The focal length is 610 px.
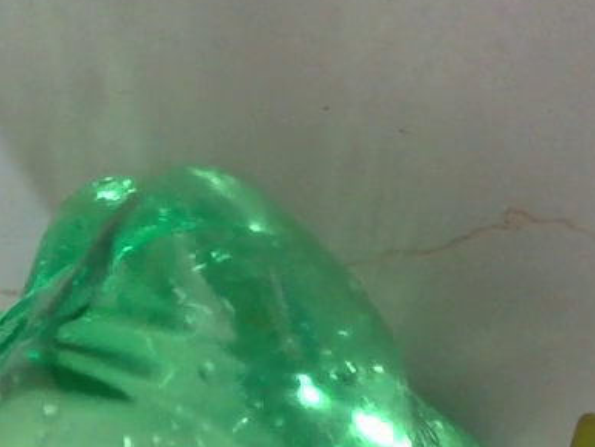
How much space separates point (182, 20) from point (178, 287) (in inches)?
1.41

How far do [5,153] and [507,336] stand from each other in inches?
3.46

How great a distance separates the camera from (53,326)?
0.262 ft

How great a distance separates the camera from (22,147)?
0.083 m

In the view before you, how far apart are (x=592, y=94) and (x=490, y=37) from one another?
0.019 m

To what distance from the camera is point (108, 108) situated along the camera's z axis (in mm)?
83

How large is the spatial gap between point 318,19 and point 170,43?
20 millimetres

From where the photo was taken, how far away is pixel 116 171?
0.087m

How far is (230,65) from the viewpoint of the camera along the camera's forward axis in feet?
0.270

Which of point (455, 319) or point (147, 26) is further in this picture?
point (455, 319)

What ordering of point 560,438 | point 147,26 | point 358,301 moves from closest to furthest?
point 147,26, point 358,301, point 560,438

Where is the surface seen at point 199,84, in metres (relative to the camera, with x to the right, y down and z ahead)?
(-0.013, -0.019, 0.083)

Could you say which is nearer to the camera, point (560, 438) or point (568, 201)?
point (568, 201)

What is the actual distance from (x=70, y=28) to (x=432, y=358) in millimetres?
80

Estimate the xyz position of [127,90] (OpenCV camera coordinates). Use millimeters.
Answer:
(-23, -18, 82)

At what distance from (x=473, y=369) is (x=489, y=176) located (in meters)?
0.038

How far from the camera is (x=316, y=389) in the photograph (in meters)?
0.090

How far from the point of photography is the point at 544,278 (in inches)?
4.11

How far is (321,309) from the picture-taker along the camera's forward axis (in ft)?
0.313

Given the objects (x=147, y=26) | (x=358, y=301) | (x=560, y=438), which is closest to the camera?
(x=147, y=26)

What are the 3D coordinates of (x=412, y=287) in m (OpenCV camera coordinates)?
(0.019, 0.011, 0.102)

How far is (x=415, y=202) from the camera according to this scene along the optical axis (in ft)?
0.312
